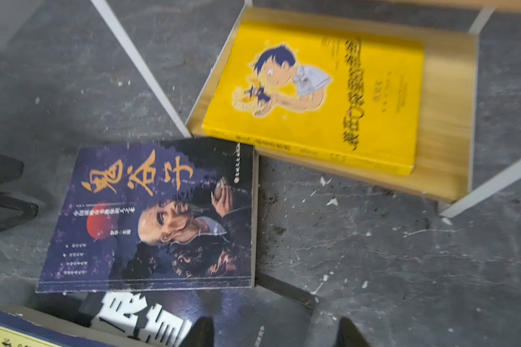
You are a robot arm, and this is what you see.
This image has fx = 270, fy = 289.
[request] If the photo were rotated 90 degrees clockwise, which would be further left: the yellow book @ (322, 96) or the black book @ (264, 334)?
[reply] the black book
[request] Would the black book @ (264, 334) have a bigger row number than the yellow book @ (322, 96) in an image array where row 0 is the top?
[reply] yes
